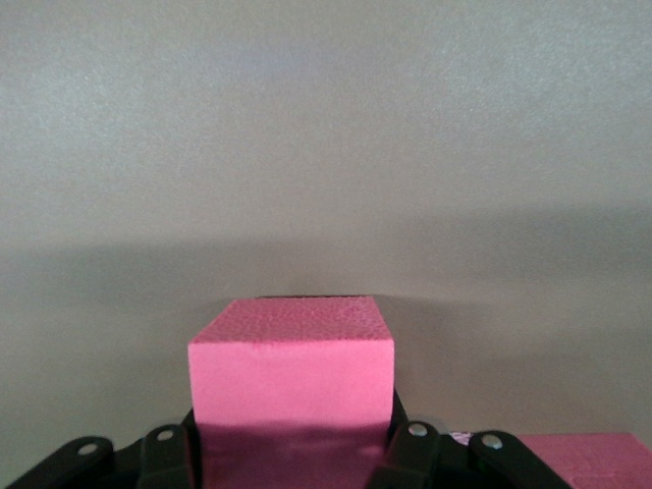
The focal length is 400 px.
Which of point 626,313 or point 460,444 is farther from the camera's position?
point 626,313

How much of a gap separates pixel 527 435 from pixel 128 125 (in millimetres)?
237

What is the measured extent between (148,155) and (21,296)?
9.9 centimetres

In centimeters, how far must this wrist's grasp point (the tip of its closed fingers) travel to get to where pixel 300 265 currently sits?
5.4

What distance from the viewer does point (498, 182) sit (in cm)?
16.9

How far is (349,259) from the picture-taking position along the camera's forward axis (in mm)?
180

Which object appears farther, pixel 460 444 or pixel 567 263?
pixel 567 263

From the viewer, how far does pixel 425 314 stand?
183mm

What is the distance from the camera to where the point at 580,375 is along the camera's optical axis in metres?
0.18

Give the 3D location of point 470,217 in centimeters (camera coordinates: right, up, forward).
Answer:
(6.2, 1.3, 17.2)

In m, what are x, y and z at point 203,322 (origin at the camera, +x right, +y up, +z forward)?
(-0.061, -0.037, 0.191)

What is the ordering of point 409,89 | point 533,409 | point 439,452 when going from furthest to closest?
point 533,409
point 409,89
point 439,452

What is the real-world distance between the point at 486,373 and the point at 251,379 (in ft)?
0.41

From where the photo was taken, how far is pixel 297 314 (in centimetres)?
14.1

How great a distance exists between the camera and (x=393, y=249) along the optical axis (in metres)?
0.18

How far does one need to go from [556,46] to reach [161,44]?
6.43 inches

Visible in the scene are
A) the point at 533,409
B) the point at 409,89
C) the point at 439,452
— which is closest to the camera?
the point at 439,452

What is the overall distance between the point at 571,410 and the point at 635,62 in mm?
155

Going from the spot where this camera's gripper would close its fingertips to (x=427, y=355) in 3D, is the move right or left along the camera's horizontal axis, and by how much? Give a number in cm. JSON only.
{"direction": "right", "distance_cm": 5.8}

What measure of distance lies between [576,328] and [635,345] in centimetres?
2.8

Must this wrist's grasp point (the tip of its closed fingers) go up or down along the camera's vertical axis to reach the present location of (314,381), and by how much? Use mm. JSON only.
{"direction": "up", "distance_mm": 21}

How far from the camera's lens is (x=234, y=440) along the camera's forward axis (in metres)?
0.12

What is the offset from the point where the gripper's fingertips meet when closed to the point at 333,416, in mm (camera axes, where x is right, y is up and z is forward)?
(12, 11, -50)

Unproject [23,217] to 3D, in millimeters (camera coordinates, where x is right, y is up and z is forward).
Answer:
(-145, 14, 186)

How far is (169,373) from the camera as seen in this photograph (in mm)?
198

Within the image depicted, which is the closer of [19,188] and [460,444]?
[460,444]

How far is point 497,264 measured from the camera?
0.576 feet
